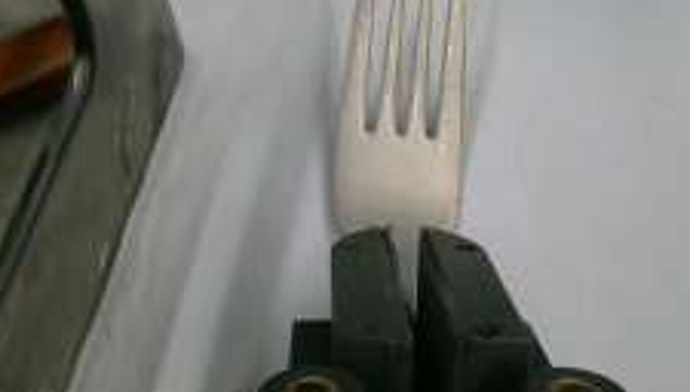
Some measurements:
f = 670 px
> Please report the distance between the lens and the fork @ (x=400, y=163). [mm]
About 113 millimetres.
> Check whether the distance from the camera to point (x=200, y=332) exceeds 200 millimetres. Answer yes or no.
No.
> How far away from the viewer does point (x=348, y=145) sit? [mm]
About 115 millimetres.
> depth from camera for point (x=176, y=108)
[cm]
About 14.1 centimetres.
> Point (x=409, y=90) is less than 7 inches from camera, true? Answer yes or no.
Yes.
